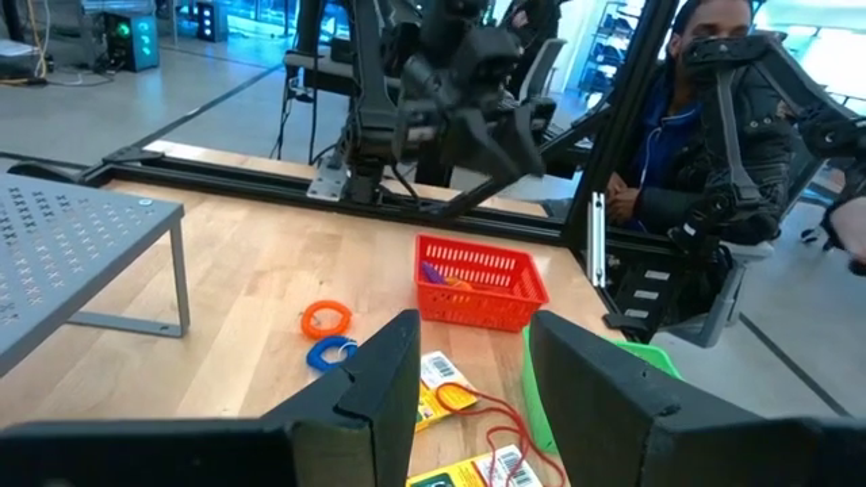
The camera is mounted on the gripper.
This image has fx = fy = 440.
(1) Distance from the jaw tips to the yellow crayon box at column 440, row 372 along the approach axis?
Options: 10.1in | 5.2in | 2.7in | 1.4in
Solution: 10.1in
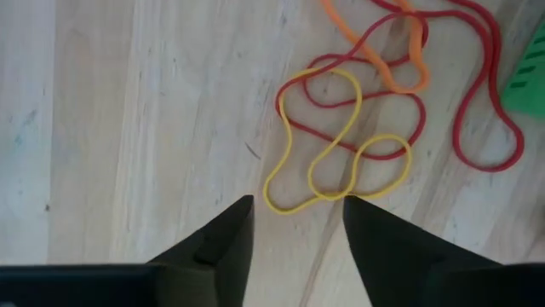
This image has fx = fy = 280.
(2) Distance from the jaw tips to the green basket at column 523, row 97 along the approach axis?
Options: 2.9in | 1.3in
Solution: 1.3in
